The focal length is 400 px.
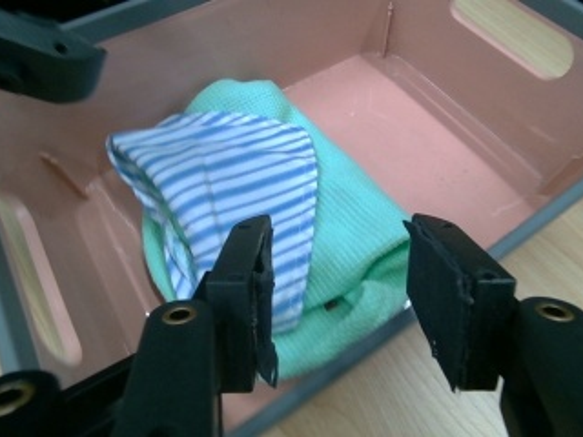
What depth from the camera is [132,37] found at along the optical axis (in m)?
0.206

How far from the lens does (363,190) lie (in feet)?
0.668

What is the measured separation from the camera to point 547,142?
22.1 cm

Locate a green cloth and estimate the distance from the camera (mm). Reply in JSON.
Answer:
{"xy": [350, 226], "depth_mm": 193}

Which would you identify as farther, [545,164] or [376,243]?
[545,164]

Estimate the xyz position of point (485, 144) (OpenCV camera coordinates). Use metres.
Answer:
(0.124, -0.047, 0.248)

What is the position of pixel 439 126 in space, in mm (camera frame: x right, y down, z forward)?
(99, -61, 259)

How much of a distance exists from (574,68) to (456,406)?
0.582 ft

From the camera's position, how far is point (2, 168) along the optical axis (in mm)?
180

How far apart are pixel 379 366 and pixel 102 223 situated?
172 millimetres

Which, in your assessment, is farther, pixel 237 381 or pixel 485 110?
pixel 485 110

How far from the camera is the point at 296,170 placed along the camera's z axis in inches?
8.31

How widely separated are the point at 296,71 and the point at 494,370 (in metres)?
0.247

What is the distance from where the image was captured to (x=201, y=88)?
25.0 cm

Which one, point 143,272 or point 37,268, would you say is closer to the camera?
point 37,268

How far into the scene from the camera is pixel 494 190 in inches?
9.14

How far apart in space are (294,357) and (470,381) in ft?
0.366

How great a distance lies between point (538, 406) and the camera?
0.061 m
